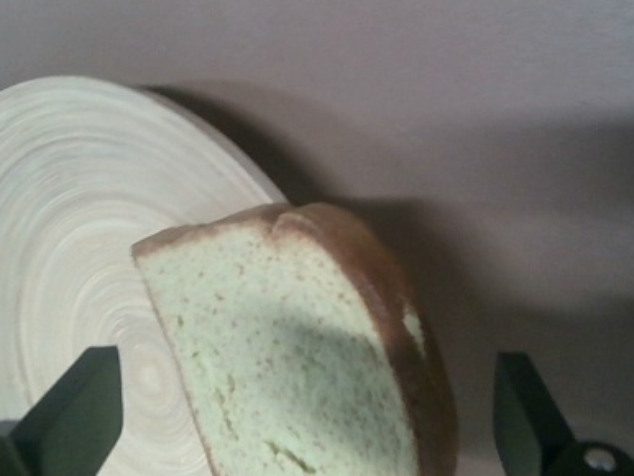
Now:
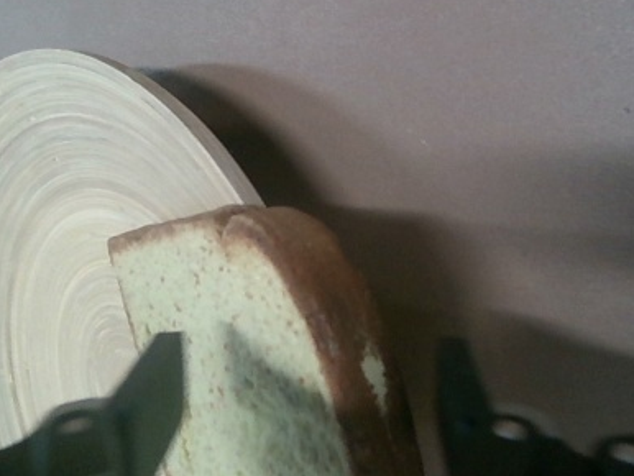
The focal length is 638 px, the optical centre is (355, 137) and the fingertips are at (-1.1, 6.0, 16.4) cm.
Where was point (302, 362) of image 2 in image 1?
[354, 325]
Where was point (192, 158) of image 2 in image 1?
[215, 166]
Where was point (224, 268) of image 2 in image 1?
[273, 258]
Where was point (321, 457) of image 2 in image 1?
[374, 397]
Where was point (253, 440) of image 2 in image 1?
[305, 397]
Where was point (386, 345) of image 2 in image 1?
[418, 305]
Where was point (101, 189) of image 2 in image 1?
[112, 201]
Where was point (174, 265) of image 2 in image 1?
[216, 260]
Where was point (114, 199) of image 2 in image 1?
[126, 208]
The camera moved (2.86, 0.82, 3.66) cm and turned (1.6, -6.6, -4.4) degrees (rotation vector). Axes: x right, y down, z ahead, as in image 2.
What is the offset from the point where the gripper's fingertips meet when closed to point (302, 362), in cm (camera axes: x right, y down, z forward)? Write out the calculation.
Same point in image 1: (354, 325)
Lens distortion: small
Corrected for the turn = (354, 325) rotated by (-1.6, 6.6, 4.4) degrees = (413, 348)
Shift in x = 413 - 302 = 111 px
Pixels from centre = 413 - 355 = 58 px
Depth = (focal length * move right - pixels from centre * move ahead) / shift = (638 * 2.86 - 58 * 3.66) / 111 = (1824.68 - 212.28) / 111 = 1612.4 / 111 = 14.5 cm
Right of the camera = (x - centre x) * depth / focal length = (302 - 355) * 14.5 / 638 = -1.2 cm
Down from the camera = (y - centre y) * depth / focal length = (362 - 137) * 14.5 / 638 = 5.1 cm
Offset = (right, down, depth) - fingertips = (-1.2, 5.1, 14.5) - (-1.1, 6.0, 16.4) = (-0.1, -0.9, -1.9) cm
Would the fingertips close on that exact spot? maybe
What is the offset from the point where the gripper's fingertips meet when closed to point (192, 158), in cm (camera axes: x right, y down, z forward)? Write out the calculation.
Same point in image 1: (215, 166)
Lens distortion: small
Corrected for the turn = (215, 166) rotated by (-1.6, 6.6, 4.4) degrees = (288, 175)
Shift in x = 288 - 192 = 96 px
Pixels from centre = 288 - 355 = -67 px
Depth = (focal length * move right - pixels from centre * move ahead) / shift = (638 * 2.86 - (-67) * 3.66) / 96 = (1824.68 - (-245.22)) / 96 = 2069.9 / 96 = 21.6 cm
Right of the camera = (x - centre x) * depth / focal length = (192 - 355) * 21.6 / 638 = -5.5 cm
Down from the camera = (y - centre y) * depth / focal length = (158 - 137) * 21.6 / 638 = 0.7 cm
Offset = (right, down, depth) - fingertips = (-5.5, 0.7, 21.6) - (-1.1, 6.0, 16.4) = (-4.4, -5.3, 5.2) cm
Would the fingertips close on that exact spot? no
